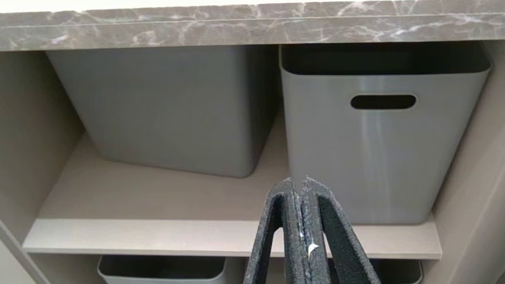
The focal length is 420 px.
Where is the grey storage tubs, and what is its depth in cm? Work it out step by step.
Pixel: (385, 134)
Opposite edges: (287, 135), (463, 132)
Size in pixels = √((463 - 287)² + (135 - 132)²) = 176 px
Actual size ≈ 23.5 cm
Depth = focal length × actual size / size in pixels = 420 × 23.5 / 176 = 56.1 cm
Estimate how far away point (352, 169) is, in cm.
61.3
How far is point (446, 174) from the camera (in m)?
0.652
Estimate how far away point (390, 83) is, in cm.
49.8
